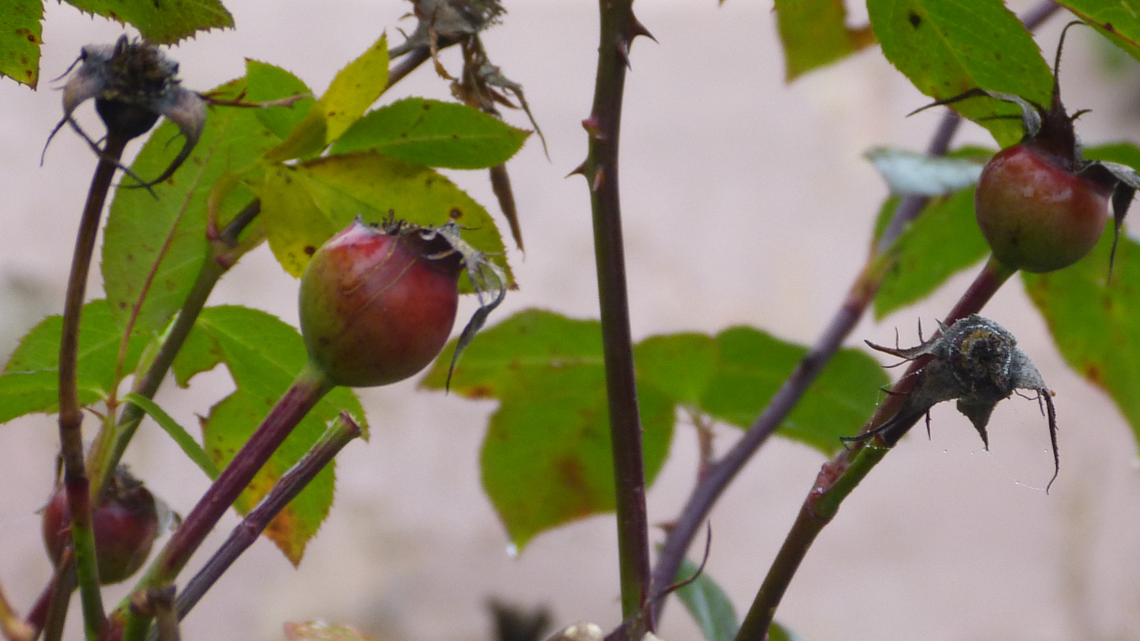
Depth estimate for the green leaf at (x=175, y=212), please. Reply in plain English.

The range from the camera to the green leaf at (x=175, y=212) is 160 millimeters.

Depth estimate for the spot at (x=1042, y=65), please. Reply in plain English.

The range from the camera to the spot at (x=1042, y=65) is 145 millimeters.

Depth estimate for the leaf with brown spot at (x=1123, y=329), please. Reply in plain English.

The range from the camera to the leaf with brown spot at (x=1123, y=329) is 234 millimeters.

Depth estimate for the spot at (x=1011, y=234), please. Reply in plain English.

The range from the camera to the spot at (x=1011, y=234) is 138 millimeters.

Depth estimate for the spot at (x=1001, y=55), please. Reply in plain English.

The range from the camera to the spot at (x=1001, y=55) is 147 millimeters.

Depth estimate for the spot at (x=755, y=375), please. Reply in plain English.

The range from the camera to the spot at (x=755, y=375) is 253 millimeters.

